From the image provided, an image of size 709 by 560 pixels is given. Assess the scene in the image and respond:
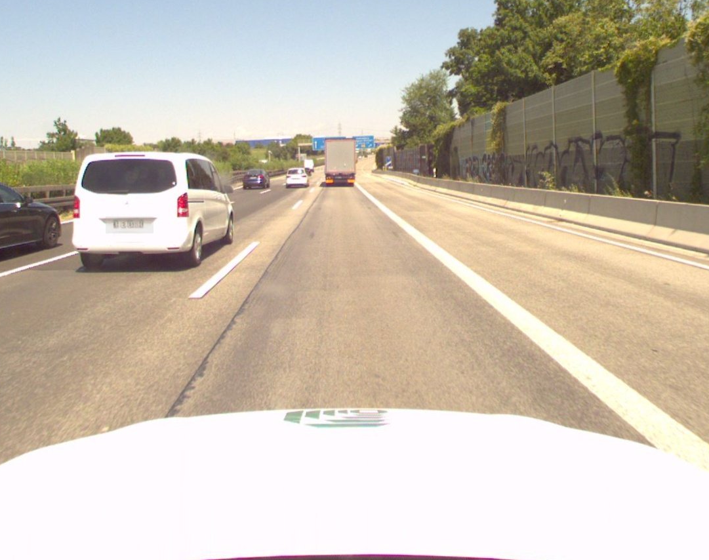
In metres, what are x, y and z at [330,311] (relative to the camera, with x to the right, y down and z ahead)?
(-0.27, 0.30, 6.98)

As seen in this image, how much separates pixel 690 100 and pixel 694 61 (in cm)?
160

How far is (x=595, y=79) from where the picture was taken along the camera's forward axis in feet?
67.4

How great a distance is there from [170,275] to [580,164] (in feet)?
59.2

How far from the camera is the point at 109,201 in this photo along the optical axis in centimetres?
800

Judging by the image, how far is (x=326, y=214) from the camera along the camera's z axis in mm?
21461

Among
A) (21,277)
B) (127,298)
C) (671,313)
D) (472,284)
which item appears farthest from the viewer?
(21,277)

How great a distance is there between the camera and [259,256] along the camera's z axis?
11.3m

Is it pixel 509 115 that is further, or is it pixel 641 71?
pixel 509 115

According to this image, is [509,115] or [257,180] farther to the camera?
[257,180]

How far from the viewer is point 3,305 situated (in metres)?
7.51

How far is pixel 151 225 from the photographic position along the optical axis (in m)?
8.14

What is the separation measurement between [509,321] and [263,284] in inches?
137

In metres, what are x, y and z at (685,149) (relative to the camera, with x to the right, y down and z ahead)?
(8.15, -3.23, 15.79)

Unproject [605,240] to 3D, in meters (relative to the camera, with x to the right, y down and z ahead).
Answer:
(5.05, -0.84, 13.19)

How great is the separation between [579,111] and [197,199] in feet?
54.6

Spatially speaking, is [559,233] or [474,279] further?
[559,233]

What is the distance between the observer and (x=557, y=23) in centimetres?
3208

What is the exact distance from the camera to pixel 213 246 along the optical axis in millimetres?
11909

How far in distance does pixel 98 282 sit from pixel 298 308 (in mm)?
3418

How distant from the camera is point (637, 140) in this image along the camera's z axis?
58.6ft

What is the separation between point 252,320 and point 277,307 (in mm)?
628

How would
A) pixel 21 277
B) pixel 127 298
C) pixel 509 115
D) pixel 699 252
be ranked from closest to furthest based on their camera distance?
pixel 127 298
pixel 21 277
pixel 699 252
pixel 509 115
